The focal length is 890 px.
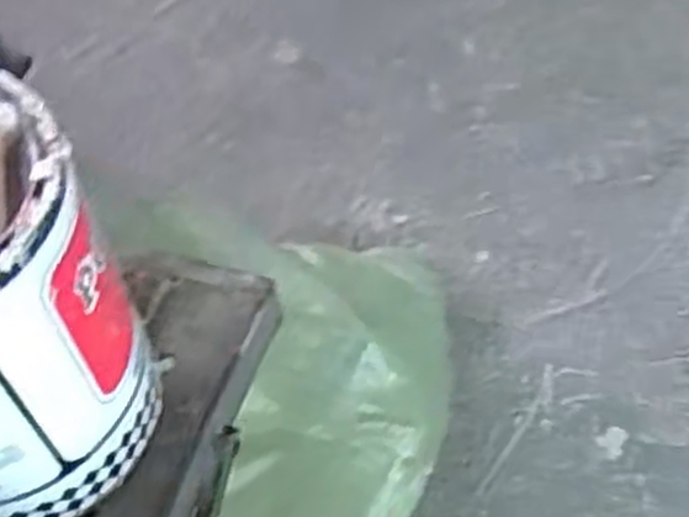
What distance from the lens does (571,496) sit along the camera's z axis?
1.21m

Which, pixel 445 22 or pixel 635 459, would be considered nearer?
pixel 635 459

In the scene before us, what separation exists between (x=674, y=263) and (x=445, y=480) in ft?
1.76

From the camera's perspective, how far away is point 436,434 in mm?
1085

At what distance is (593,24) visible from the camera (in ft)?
5.70

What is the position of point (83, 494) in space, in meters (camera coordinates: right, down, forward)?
(-0.144, 0.130, 0.503)

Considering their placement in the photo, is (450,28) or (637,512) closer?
(637,512)

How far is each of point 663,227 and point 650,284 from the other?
113mm

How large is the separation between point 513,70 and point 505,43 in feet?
0.39

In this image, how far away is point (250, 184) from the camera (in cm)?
151.2

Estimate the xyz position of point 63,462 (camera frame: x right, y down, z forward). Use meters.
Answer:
(-0.145, 0.106, 0.472)

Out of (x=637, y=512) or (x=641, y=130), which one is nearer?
(x=637, y=512)

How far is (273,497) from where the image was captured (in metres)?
1.02

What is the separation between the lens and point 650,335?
1.35m

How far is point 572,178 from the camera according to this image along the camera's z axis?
1.51 metres

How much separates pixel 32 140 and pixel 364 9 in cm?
155.2

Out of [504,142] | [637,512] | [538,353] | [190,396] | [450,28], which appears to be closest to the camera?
[190,396]

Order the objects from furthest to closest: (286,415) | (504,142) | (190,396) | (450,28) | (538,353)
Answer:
1. (450,28)
2. (504,142)
3. (538,353)
4. (286,415)
5. (190,396)

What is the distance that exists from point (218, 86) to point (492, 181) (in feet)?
1.90

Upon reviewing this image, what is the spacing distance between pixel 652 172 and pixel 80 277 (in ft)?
4.18

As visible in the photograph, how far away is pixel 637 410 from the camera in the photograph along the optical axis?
1280 millimetres

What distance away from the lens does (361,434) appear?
1031 millimetres

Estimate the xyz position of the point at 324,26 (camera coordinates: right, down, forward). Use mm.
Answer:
(-38, -480, 1841)
